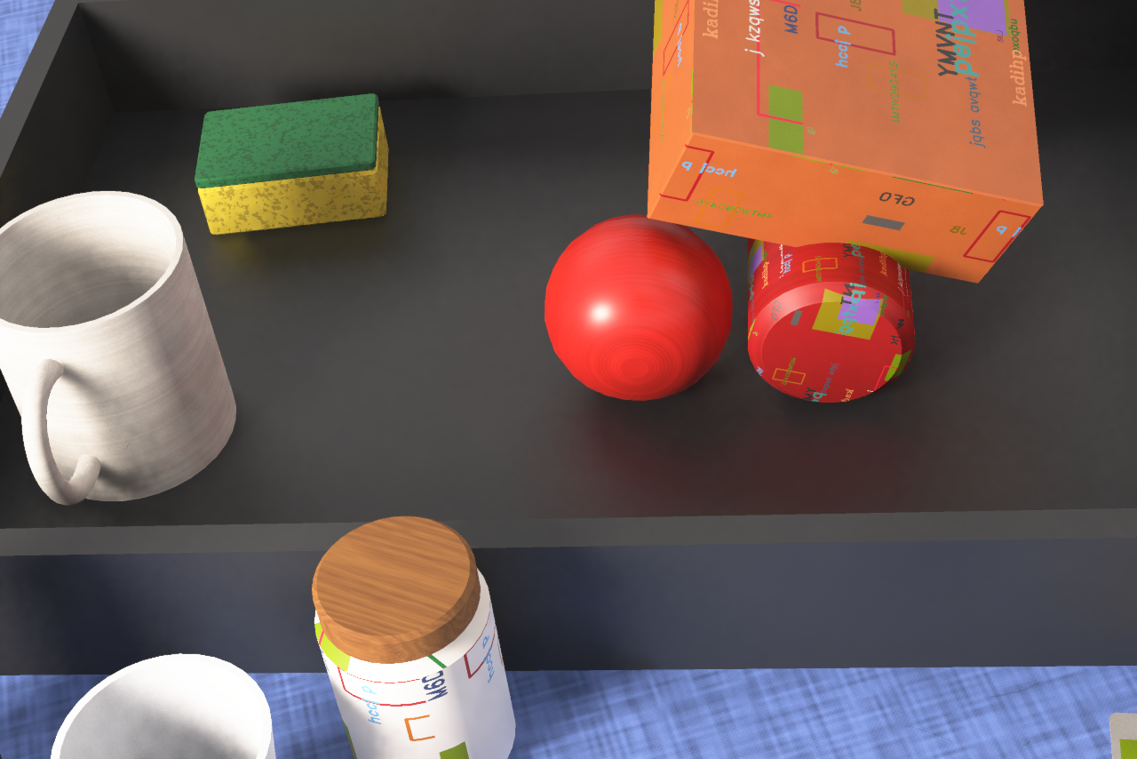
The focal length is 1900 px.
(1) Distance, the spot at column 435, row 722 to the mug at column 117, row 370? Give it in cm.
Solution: Somewhere around 22.2 centimeters.
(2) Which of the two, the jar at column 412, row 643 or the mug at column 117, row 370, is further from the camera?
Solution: The mug is the more distant one.
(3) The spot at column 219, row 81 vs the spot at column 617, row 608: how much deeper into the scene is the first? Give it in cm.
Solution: About 31.5 centimeters further away.
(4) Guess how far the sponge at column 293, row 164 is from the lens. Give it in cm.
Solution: Close to 94.9 centimeters.
